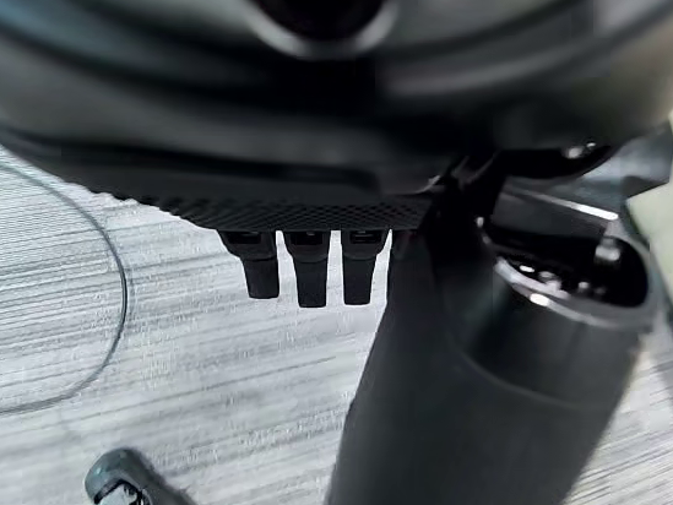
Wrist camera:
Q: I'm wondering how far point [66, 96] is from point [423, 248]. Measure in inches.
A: 2.1
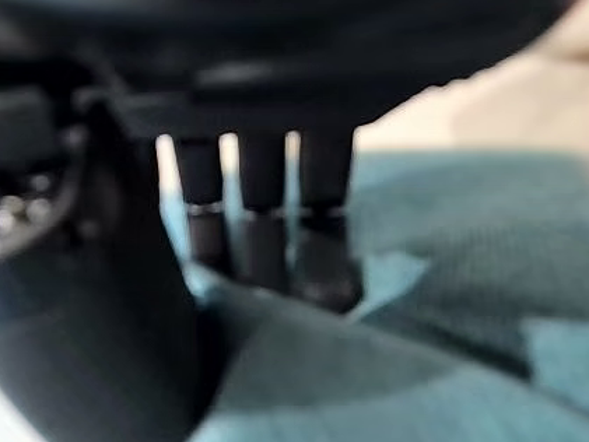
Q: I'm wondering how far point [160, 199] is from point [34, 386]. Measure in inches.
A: 1.3
